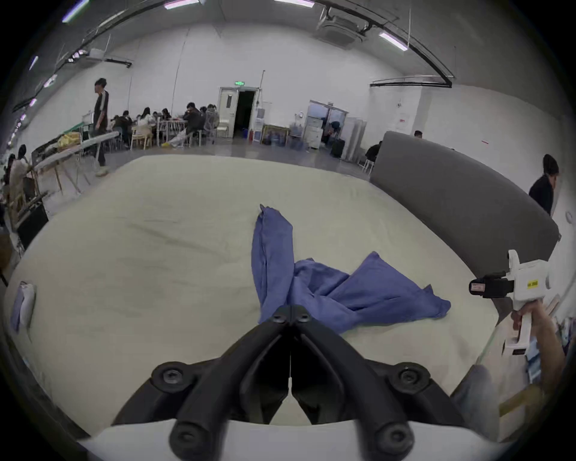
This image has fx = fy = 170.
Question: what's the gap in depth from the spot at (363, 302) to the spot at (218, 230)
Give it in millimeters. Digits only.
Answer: 117

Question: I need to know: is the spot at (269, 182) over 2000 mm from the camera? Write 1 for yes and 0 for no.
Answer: 0

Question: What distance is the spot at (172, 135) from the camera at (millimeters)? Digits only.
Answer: 3742

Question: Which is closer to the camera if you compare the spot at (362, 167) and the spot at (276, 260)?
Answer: spot at (276, 260)

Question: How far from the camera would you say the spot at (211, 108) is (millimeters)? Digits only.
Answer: 3796

